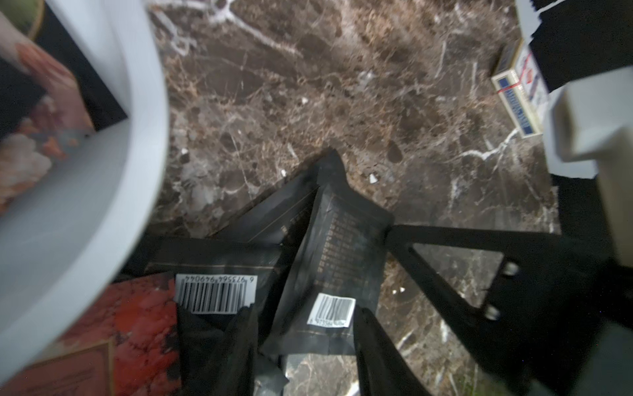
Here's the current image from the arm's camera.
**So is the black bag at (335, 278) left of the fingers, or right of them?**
Right.

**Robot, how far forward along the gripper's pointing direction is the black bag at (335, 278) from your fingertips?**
About 0.031 m.

